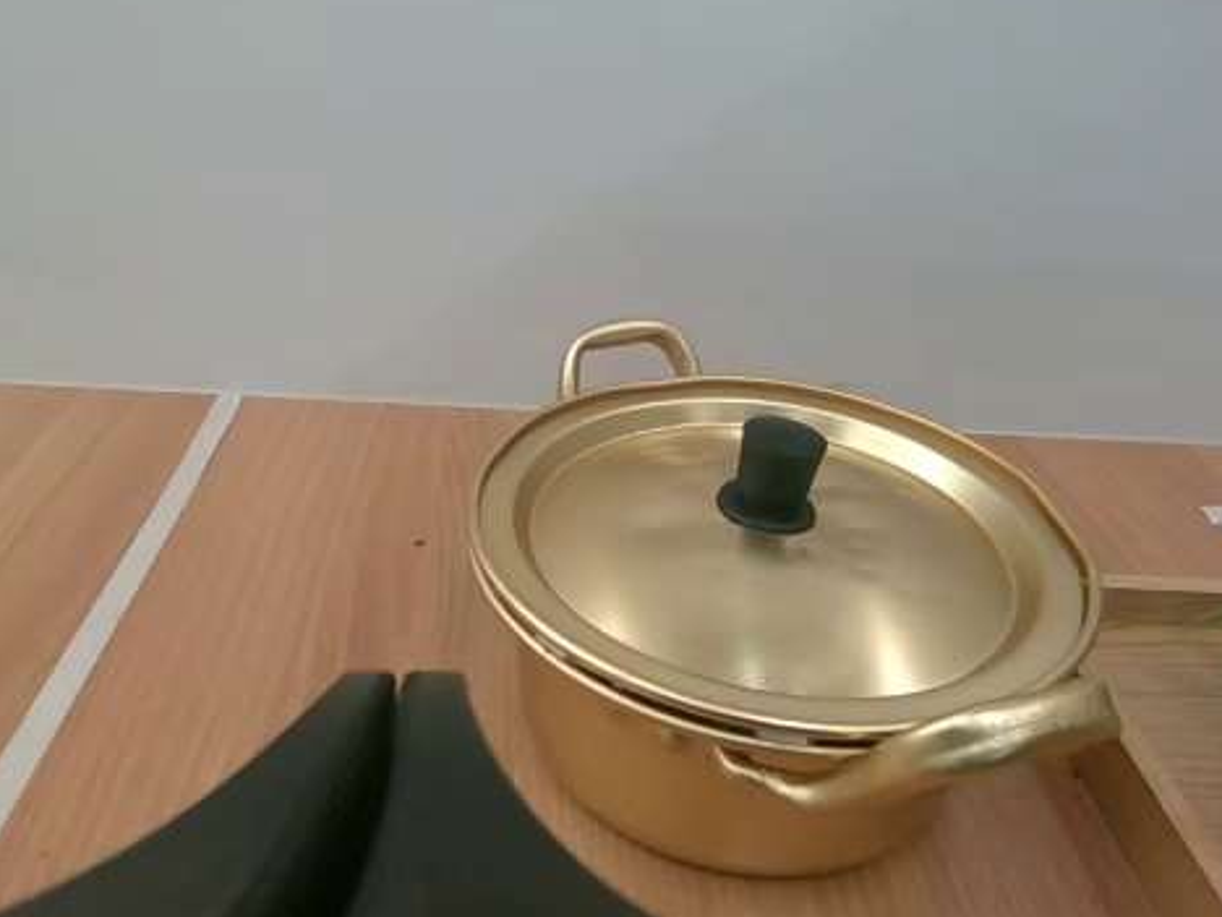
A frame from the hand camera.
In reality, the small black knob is 2.1 cm wide.
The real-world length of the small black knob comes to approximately 3.2 cm.
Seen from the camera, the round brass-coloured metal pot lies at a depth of 24.4 cm.
